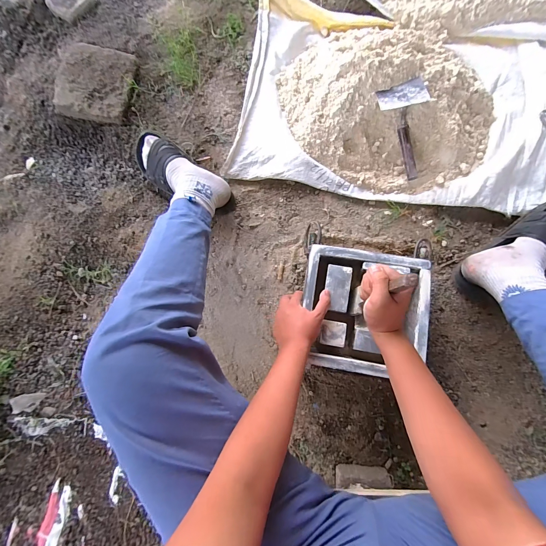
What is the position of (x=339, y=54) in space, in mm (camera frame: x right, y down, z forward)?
(165, -540, 696)

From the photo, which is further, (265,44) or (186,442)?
(265,44)

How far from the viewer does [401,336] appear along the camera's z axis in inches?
16.89

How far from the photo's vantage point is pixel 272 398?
0.398 meters

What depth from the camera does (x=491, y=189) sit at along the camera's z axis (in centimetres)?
66.9

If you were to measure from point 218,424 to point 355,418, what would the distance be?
0.395 m

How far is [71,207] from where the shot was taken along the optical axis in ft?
2.509

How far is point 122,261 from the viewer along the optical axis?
755 mm

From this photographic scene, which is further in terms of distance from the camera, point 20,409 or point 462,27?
point 462,27

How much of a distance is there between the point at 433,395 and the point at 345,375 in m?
0.280

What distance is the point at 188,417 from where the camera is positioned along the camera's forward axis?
0.360 metres

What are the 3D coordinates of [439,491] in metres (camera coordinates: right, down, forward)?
(0.210, 0.276, 0.357)

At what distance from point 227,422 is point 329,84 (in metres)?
0.763

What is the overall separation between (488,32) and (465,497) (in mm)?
1034

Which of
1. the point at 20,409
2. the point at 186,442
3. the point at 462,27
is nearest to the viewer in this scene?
the point at 186,442

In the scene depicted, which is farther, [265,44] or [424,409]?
[265,44]

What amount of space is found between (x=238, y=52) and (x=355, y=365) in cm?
87.8

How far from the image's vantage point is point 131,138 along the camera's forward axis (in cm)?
78.2

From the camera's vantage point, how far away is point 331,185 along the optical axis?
0.719 meters

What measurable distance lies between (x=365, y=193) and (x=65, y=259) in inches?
31.37

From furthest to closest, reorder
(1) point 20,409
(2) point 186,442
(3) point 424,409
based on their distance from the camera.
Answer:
(1) point 20,409
(3) point 424,409
(2) point 186,442

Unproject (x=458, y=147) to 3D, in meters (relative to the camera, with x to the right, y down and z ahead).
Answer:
(0.443, -0.300, 0.674)

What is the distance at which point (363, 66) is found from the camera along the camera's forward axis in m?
0.652
